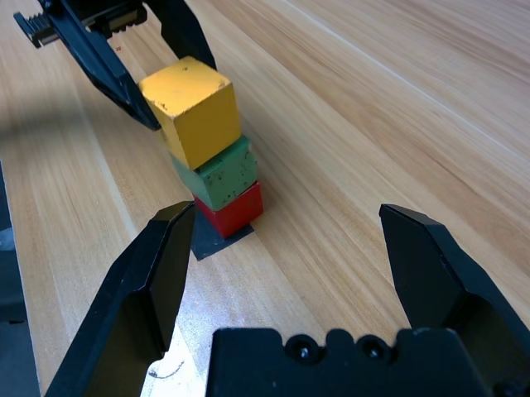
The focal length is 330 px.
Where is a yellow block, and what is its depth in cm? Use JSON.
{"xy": [190, 98], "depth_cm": 16.7}
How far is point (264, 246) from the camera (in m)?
0.250
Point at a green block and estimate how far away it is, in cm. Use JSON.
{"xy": [228, 174], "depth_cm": 20.5}
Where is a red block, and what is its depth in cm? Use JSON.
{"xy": [245, 208], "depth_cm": 24.4}
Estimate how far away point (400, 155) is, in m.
0.290
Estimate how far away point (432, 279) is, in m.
0.093
